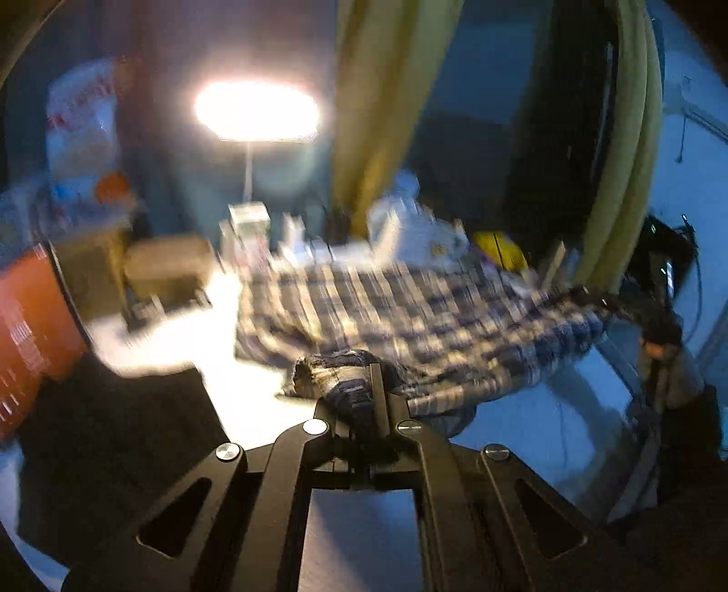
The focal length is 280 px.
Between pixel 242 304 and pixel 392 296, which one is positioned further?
pixel 392 296

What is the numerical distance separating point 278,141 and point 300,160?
0.174 ft

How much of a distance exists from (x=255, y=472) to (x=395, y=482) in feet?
0.136

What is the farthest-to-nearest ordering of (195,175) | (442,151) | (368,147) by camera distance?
1. (442,151)
2. (368,147)
3. (195,175)

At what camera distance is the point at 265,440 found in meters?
0.261

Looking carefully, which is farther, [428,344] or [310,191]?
[310,191]

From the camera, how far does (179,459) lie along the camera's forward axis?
0.200m

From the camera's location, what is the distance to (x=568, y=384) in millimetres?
363

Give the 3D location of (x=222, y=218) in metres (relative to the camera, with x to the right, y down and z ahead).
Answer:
(-0.256, -0.152, 0.451)

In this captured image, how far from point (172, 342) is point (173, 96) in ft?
1.232

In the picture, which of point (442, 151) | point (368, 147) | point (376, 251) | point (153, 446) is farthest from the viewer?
point (442, 151)

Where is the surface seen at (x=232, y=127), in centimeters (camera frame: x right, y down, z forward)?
(-19.4, -25.8, 32.4)

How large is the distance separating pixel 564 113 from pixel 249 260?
1.230 metres

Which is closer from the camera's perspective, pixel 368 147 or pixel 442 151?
pixel 368 147

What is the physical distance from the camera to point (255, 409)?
0.938 ft

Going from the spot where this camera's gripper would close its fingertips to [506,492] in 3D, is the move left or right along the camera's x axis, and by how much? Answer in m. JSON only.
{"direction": "right", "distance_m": 0.036}

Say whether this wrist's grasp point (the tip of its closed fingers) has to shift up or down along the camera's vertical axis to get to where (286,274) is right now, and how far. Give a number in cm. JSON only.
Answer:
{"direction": "up", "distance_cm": 8.1}

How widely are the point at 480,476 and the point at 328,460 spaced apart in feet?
0.156

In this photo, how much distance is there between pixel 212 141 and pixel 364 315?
37.4 centimetres

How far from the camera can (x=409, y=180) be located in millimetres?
586

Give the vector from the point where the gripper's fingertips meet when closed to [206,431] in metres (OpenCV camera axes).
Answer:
(-0.161, 0.101, 0.102)

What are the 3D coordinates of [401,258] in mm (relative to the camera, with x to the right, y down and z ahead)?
(82, -86, 564)

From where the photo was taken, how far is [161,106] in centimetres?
26.6

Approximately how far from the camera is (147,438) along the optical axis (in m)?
0.197

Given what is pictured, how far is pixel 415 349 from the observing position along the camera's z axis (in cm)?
37.4

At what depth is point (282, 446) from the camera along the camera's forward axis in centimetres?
7.2

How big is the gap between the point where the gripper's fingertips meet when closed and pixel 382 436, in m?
0.047
